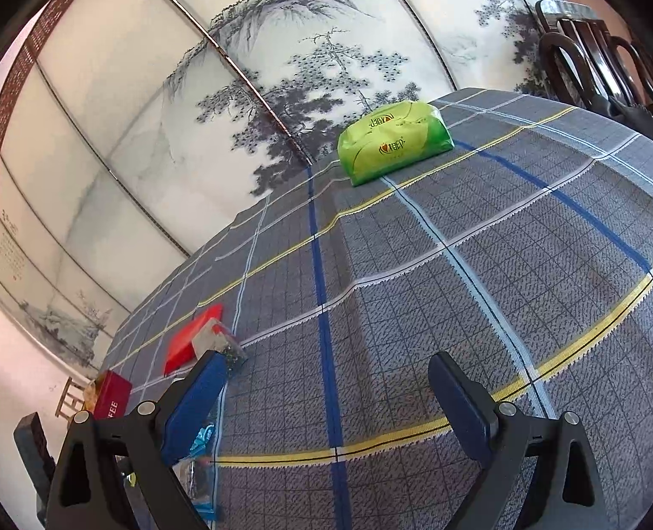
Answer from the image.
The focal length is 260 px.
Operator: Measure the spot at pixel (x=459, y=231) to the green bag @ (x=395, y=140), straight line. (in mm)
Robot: 150
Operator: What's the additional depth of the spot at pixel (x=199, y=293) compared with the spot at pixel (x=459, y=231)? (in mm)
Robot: 217
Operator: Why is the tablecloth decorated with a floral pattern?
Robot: The tablecloth is not floral; it has a plaid pattern of crossing lines.
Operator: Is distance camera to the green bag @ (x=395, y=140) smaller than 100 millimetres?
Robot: No.
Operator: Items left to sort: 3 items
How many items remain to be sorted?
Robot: 3 items
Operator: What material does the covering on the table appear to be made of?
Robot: Woven fabric
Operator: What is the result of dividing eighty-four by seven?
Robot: Eighty-four divided by seven is twelve.
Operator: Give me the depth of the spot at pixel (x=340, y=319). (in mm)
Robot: 178
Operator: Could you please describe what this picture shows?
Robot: A robot gripper with two dark fingers is positioned over a table with a plaid covering, on which a green package and several small items rest, with painted landscape panels and chairs in the background.
